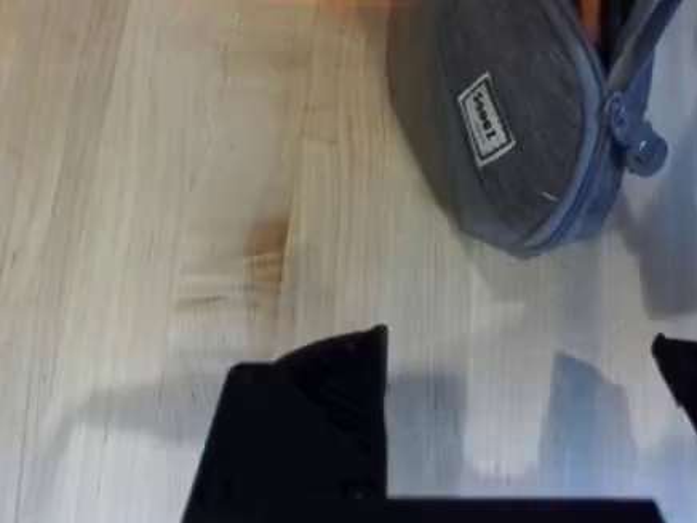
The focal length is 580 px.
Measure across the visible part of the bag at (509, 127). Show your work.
True span: about 11.9 cm
Endpoints: (403, 127), (651, 127)
Span in the image = 651 - 403 = 248 px
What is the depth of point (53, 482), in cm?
24.8
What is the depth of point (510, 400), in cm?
28.0
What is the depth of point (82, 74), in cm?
28.1
